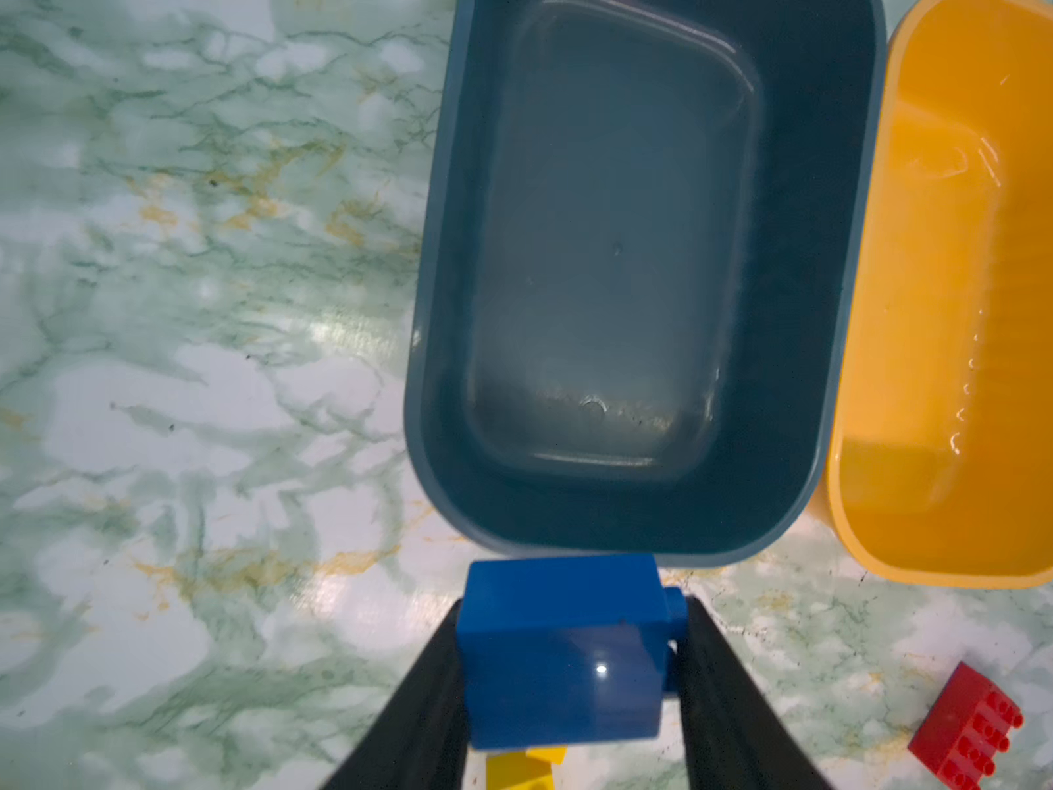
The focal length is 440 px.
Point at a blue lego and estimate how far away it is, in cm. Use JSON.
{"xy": [566, 629], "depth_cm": 7.8}
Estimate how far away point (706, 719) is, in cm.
7.2
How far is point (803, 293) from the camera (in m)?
0.20
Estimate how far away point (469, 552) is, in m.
0.22
